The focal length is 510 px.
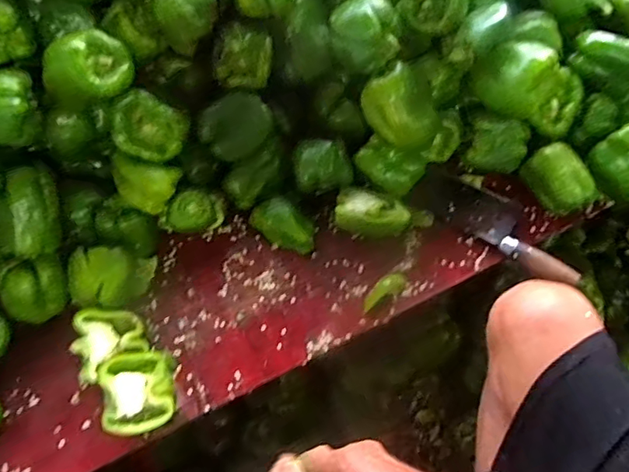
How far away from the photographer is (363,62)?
553 millimetres

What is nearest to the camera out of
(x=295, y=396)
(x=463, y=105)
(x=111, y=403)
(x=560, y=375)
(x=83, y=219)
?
(x=560, y=375)

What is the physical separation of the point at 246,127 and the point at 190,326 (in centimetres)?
23.7

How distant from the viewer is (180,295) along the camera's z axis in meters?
0.609

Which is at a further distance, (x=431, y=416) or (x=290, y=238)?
(x=431, y=416)

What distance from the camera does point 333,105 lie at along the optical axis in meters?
0.616

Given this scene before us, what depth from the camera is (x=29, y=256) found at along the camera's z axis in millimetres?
563

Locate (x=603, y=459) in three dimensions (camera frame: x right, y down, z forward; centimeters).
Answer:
(25.8, 19.9, 45.8)

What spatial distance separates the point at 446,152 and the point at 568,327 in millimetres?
263

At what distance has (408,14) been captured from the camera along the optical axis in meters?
0.566

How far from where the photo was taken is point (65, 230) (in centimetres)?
58.0

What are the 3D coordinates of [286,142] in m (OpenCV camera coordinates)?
(-0.035, -0.120, 0.651)

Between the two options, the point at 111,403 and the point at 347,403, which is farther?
the point at 347,403

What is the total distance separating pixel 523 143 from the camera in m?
0.618

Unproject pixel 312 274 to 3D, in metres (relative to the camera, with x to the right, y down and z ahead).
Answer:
(-0.002, 0.046, 0.614)

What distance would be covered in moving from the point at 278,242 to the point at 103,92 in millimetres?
254

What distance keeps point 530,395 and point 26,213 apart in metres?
0.543

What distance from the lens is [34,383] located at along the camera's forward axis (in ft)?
1.905

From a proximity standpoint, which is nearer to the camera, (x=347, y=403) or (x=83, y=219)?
(x=83, y=219)

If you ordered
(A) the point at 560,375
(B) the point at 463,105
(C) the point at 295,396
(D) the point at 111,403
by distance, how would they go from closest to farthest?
1. (A) the point at 560,375
2. (D) the point at 111,403
3. (B) the point at 463,105
4. (C) the point at 295,396

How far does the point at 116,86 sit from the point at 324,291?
0.314 metres

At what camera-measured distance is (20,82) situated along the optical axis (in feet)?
1.633

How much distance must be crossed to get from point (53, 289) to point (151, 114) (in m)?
0.224
